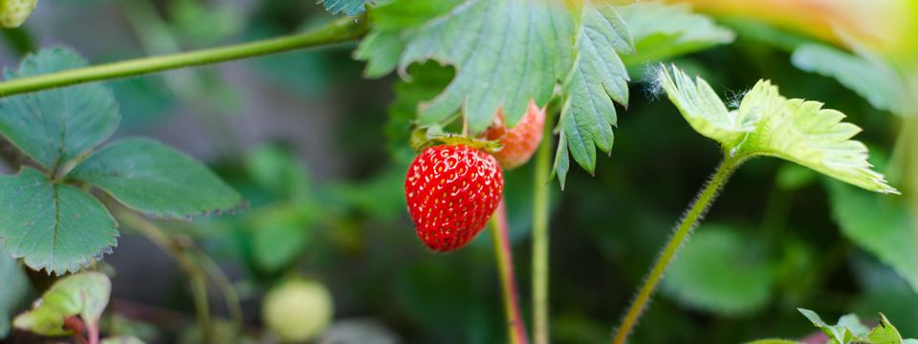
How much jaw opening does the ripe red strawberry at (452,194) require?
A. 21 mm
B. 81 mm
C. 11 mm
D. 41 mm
A
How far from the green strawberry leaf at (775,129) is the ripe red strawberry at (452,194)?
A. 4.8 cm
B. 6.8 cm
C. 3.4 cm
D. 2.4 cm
B
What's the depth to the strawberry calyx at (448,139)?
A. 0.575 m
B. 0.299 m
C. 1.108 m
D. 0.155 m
D
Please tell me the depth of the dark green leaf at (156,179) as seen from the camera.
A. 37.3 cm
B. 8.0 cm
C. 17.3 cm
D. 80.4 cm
C
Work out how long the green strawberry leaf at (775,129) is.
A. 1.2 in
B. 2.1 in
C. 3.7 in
B
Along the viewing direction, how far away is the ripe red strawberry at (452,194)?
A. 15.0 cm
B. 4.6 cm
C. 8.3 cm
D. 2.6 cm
A
